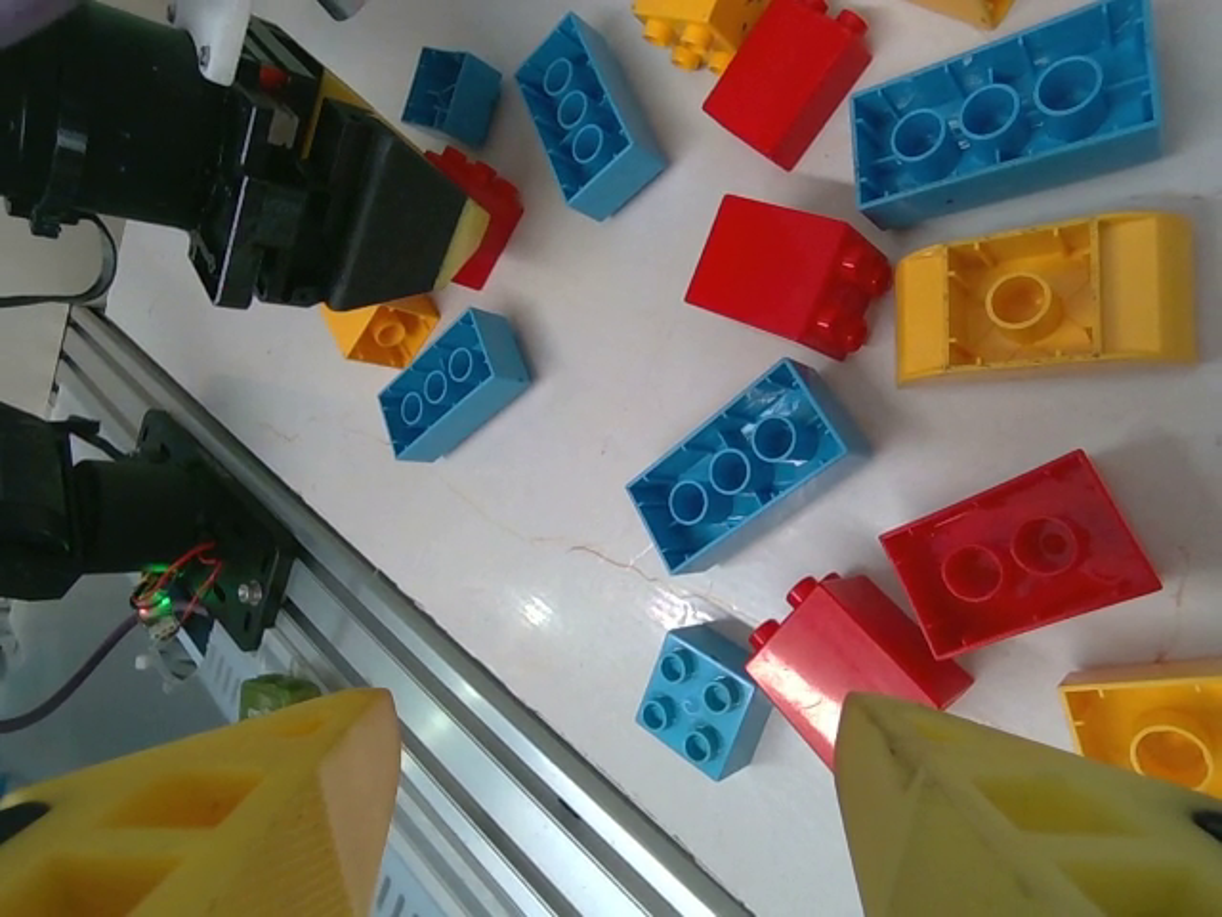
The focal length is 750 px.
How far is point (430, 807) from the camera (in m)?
0.314
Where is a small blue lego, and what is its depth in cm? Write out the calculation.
Pixel: (461, 383)
Endpoints: (422, 353), (482, 425)
Size in pixels = √((482 − 422)² + (425 − 353)²) = 94 px
Real size ≈ 3.8 cm
Depth = focal length × real size / size in pixels = 750 × 3.8 / 94 = 30.3 cm
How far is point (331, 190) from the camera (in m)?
0.225
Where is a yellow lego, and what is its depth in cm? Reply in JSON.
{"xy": [1096, 287], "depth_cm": 15.7}
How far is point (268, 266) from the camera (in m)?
0.229
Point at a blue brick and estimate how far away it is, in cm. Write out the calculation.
Pixel: (1054, 104)
Endpoints: (988, 45), (1027, 191)
Size in pixels = √((1027 − 988)² + (191 − 45)²) = 151 px
Real size ≈ 3.5 cm
Depth = focal length × real size / size in pixels = 750 × 3.5 / 151 = 17.4 cm
